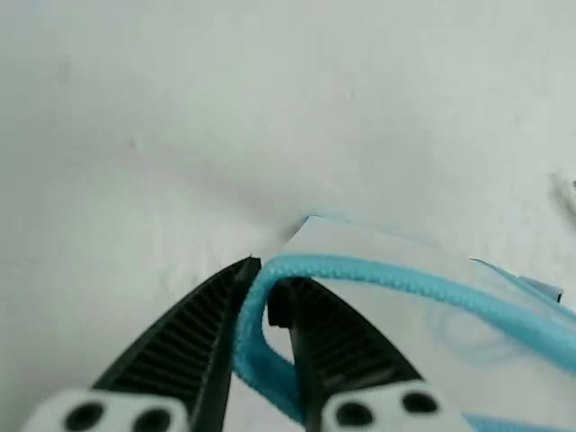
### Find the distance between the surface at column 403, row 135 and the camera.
28.4 cm

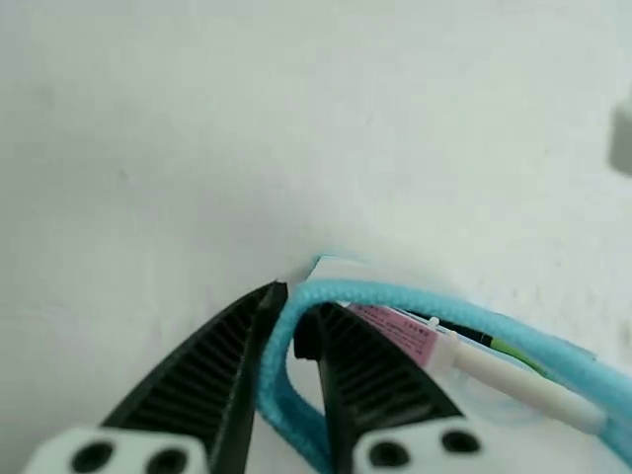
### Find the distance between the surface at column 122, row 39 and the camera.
25.8 cm

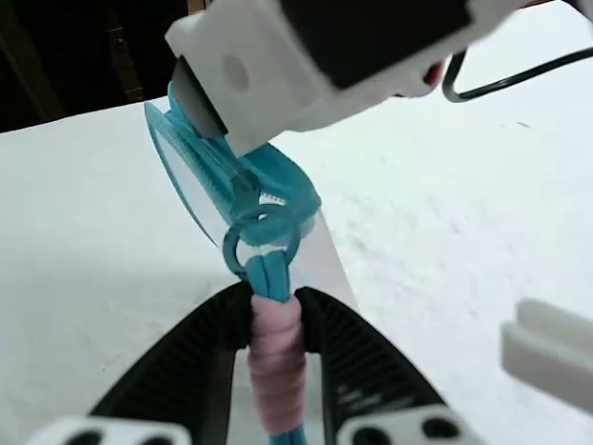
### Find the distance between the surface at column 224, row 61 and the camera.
11.2 cm

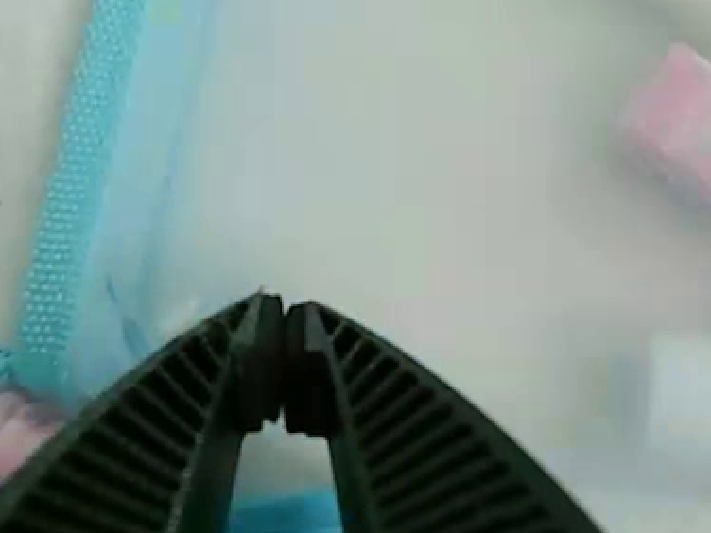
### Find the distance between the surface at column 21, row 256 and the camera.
19.0 cm

